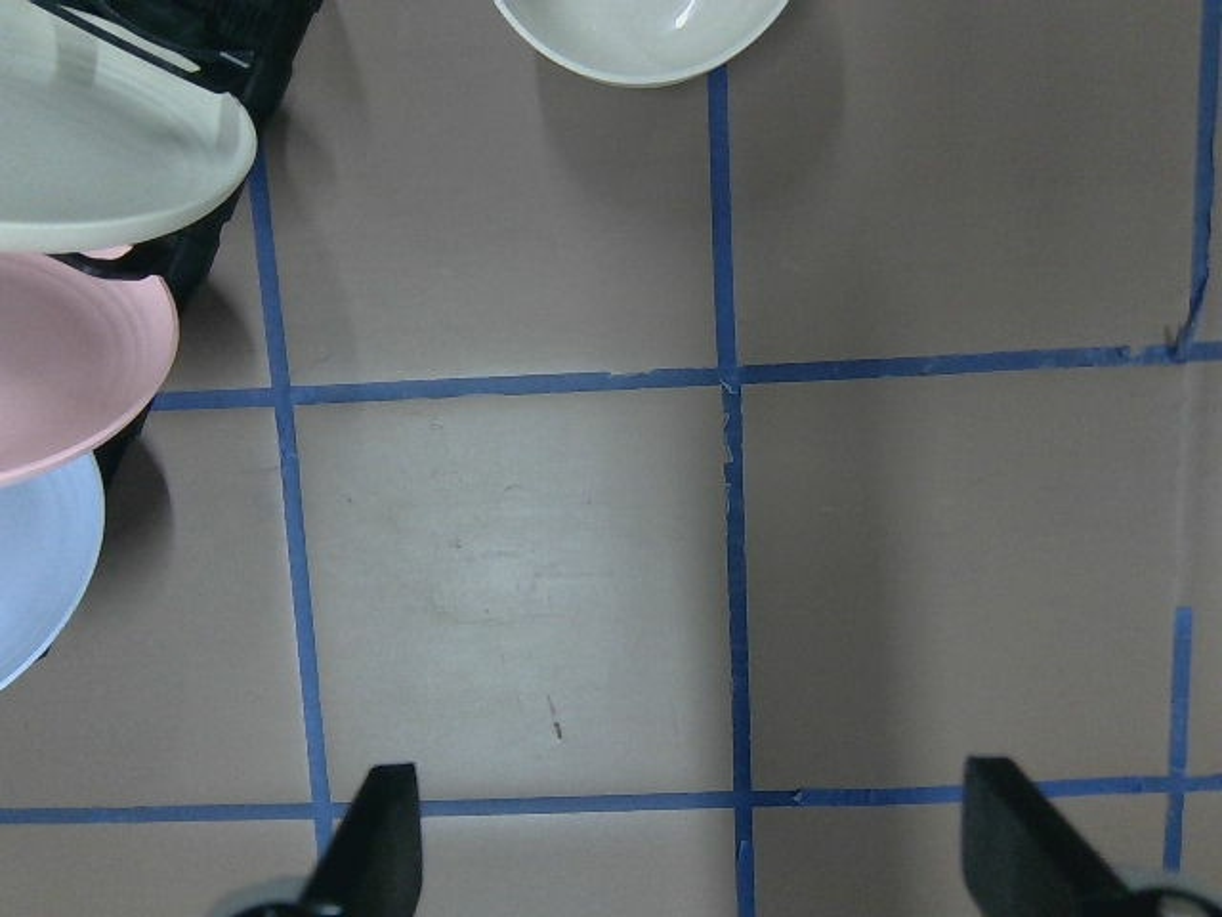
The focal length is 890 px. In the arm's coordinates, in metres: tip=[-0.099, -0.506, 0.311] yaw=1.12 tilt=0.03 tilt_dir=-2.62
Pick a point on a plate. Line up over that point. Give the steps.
Plate: pixel (86, 342)
Going straight down, the gripper lands at: (657, 510)
Offset right in the picture ≈ -0.278 m
Offset up in the picture ≈ 0.095 m
Picture right, in the arm's axes = (cos(yaw), sin(yaw)) = (cos(1.12), sin(1.12)) = (0.436, 0.900)
Picture up, in the arm's axes = (-sin(yaw), cos(yaw)) = (-0.900, 0.436)
Move = offset right × picture right + offset up × picture up = -0.278 × (0.436, 0.900) + 0.095 × (-0.900, 0.436) = (-0.207, -0.209) m
Target = tip + move = (-0.099, -0.506) + (-0.207, -0.209) = (-0.306, -0.715) m
Distance to move = √((-0.207)² + (-0.209)²) = 0.294 m
Lined up before the move (within 0.02 m)? 0.294 ≥ 0.02, so no
